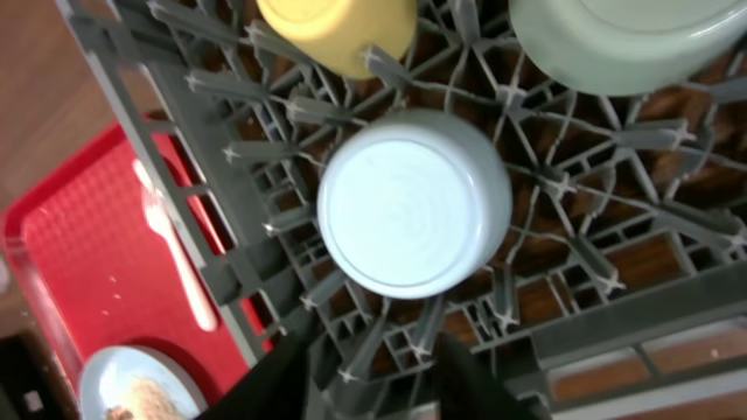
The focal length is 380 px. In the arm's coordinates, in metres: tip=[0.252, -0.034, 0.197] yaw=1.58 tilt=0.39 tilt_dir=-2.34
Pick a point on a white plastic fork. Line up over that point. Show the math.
White plastic fork: at (159, 222)
Where the gripper would land: (430, 242)
Offset right in the image ≈ -0.274 m
Offset up in the image ≈ -0.022 m (as if seen from straight overhead; perspective puts the point's pixel above the landing spot)
Image right, in the arm's axes = (cos(yaw), sin(yaw)) = (cos(1.58), sin(1.58)) = (-0.009, 1.000)
Image up, in the arm's axes = (-sin(yaw), cos(yaw)) = (-1.000, -0.009)
Move = offset right × image right + offset up × image up = -0.274 × (-0.009, 1.000) + (-0.022) × (-1.000, -0.009) = (0.024, -0.274) m
Target = tip + move = (0.252, -0.034) + (0.024, -0.274) = (0.276, -0.308) m
Distance to move = √(0.024² + (-0.274)²) = 0.275 m
Already lined up (within 0.02 m)? 0.275 ≥ 0.02, so no
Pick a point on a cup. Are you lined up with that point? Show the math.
Cup: at (413, 204)
Where the gripper would land: (430, 242)
Offset right in the image ≈ -0.010 m
Offset up in the image ≈ 0.020 m
Image right, in the arm's axes = (cos(yaw), sin(yaw)) = (cos(1.58), sin(1.58)) = (-0.009, 1.000)
Image up, in the arm's axes = (-sin(yaw), cos(yaw)) = (-1.000, -0.009)
Move = offset right × image right + offset up × image up = -0.010 × (-0.009, 1.000) + 0.020 × (-1.000, -0.009) = (-0.020, -0.010) m
Target = tip + move = (0.252, -0.034) + (-0.020, -0.010) = (0.232, -0.044) m
Distance to move = √((-0.020)² + (-0.010)²) = 0.022 m
Lined up (within 0.02 m)? 0.022 ≥ 0.02, so no
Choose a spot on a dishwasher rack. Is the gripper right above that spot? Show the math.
Dishwasher rack: at (263, 111)
Where the gripper would land: (430, 242)
Offset right in the image ≈ -0.151 m
Offset up in the image ≈ 0.079 m
Image right, in the arm's axes = (cos(yaw), sin(yaw)) = (cos(1.58), sin(1.58)) = (-0.009, 1.000)
Image up, in the arm's axes = (-sin(yaw), cos(yaw)) = (-1.000, -0.009)
Move = offset right × image right + offset up × image up = -0.151 × (-0.009, 1.000) + 0.079 × (-1.000, -0.009) = (-0.078, -0.152) m
Target = tip + move = (0.252, -0.034) + (-0.078, -0.152) = (0.174, -0.186) m
Distance to move = √((-0.078)² + (-0.152)²) = 0.171 m
Lined up (within 0.02 m)? 0.171 ≥ 0.02, so no
